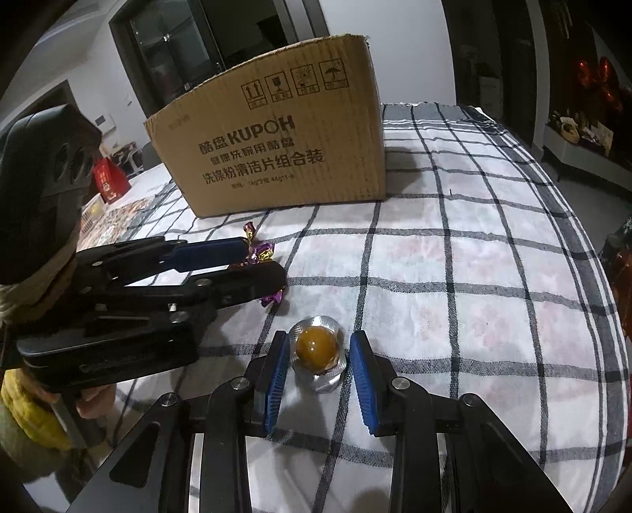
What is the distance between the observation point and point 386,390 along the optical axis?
0.07 meters

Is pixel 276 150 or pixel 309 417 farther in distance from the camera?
pixel 276 150

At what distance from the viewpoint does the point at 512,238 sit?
0.492 ft

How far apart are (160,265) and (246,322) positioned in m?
0.07

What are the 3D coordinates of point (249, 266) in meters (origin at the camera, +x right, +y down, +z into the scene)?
(-0.035, -0.003, 0.119)

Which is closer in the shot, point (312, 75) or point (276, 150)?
point (312, 75)

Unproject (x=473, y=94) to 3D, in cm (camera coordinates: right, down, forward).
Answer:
(192.6, -222.0, 196.4)

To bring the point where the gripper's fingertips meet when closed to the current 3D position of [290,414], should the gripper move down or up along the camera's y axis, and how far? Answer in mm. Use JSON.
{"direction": "down", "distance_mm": 43}

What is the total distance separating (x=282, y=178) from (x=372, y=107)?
10.4cm

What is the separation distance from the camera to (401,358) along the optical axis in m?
0.12

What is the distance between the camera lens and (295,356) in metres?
0.13

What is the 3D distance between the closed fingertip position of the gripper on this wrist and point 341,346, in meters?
0.01

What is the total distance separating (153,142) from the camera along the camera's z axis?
0.630 feet

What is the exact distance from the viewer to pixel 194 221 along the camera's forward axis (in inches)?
11.29

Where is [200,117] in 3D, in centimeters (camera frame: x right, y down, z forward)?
(-10.7, -13.9, 16.6)

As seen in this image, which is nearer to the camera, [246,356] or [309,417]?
[309,417]

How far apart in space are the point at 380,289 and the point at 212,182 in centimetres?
20.1

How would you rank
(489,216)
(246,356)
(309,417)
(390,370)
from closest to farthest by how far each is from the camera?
(390,370)
(309,417)
(246,356)
(489,216)

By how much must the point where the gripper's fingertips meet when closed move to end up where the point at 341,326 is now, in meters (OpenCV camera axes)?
(0.012, -0.003, 0.017)

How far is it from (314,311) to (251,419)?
0.10 m

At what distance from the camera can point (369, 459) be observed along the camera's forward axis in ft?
0.30

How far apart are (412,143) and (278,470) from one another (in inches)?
14.75

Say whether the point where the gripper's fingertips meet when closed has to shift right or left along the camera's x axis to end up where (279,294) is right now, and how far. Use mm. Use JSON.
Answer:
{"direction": "left", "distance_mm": 30}

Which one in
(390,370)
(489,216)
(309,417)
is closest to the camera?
(390,370)

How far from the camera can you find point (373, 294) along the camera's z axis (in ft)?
0.51

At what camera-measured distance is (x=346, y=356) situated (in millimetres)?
132

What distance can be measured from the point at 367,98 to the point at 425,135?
8.54 inches
